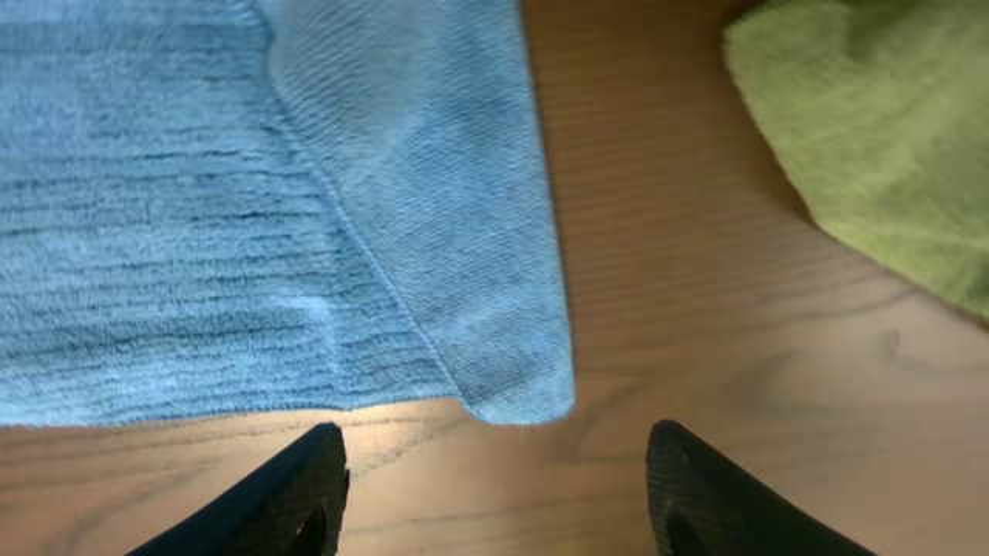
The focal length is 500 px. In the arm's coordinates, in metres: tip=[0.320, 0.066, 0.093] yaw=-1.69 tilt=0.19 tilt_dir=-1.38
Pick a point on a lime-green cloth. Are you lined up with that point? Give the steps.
Lime-green cloth: at (859, 71)
Going straight down, the gripper lands at: (441, 270)
Error right in the image ≈ 0.140 m
Error up in the image ≈ 0.071 m
Image right, in the arm's axes = (cos(yaw), sin(yaw)) = (cos(-1.69), sin(-1.69)) = (-0.119, -0.993)
Image up, in the arm's axes = (-sin(yaw), cos(yaw)) = (0.993, -0.119)
Move = error right × image right + error up × image up = 0.140 × (-0.119, -0.993) + 0.071 × (0.993, -0.119) = (0.054, -0.147) m
Target = tip + move = (0.320, 0.066) + (0.054, -0.147) = (0.374, -0.081) m
Distance to move = √(0.054² + (-0.147)²) = 0.157 m
Lined up (within 0.02 m)? 0.157 ≥ 0.02, so no
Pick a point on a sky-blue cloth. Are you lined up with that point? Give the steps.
Sky-blue cloth: at (280, 252)
Going straight down, the gripper lands at: (441, 270)
Error right in the image ≈ -0.057 m
Error up in the image ≈ 0.010 m
Image right, in the arm's axes = (cos(yaw), sin(yaw)) = (cos(-1.69), sin(-1.69)) = (-0.119, -0.993)
Image up, in the arm's axes = (-sin(yaw), cos(yaw)) = (0.993, -0.119)
Move = error right × image right + error up × image up = -0.057 × (-0.119, -0.993) + 0.010 × (0.993, -0.119) = (0.017, 0.055) m
Target = tip + move = (0.320, 0.066) + (0.017, 0.055) = (0.337, 0.121) m
Distance to move = √(0.017² + 0.055²) = 0.058 m
Lined up (within 0.02 m)? 0.058 ≥ 0.02, so no
